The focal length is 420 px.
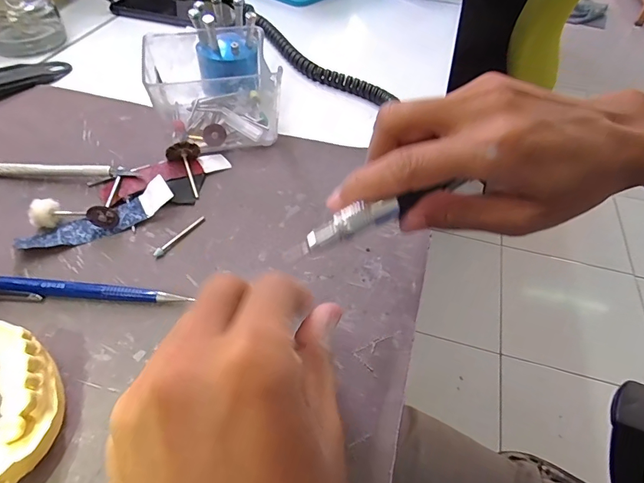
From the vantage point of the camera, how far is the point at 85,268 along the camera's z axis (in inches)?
9.75

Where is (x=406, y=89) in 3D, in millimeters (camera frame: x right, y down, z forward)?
(135, -241, 661)

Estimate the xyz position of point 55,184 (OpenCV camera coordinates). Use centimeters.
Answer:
(-19.1, -4.1, 29.7)

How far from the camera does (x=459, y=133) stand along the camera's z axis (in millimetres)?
193

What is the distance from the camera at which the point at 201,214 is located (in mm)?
283

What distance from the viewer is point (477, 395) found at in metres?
1.028

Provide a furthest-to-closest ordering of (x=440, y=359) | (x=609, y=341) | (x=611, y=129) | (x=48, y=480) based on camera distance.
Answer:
(x=609, y=341) > (x=440, y=359) > (x=611, y=129) > (x=48, y=480)

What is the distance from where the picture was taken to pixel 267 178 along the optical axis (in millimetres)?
312

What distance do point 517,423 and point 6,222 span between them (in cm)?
108.3

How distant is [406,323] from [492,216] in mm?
75

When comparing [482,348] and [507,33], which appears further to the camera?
[507,33]

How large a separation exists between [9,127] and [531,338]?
1.527 meters

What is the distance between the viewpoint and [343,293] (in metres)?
0.245

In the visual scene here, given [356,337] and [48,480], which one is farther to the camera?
[356,337]

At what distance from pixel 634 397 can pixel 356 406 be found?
424 mm

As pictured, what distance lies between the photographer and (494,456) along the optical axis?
1.446 ft

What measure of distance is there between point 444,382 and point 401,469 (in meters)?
0.717

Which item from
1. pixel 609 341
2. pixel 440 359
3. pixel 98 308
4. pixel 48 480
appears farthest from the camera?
pixel 609 341

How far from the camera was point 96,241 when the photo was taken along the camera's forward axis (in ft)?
0.856

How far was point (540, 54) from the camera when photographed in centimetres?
130.1

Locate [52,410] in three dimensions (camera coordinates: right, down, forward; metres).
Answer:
(-0.116, 0.073, 0.179)

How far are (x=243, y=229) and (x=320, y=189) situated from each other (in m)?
0.066

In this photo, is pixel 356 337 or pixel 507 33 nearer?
pixel 356 337
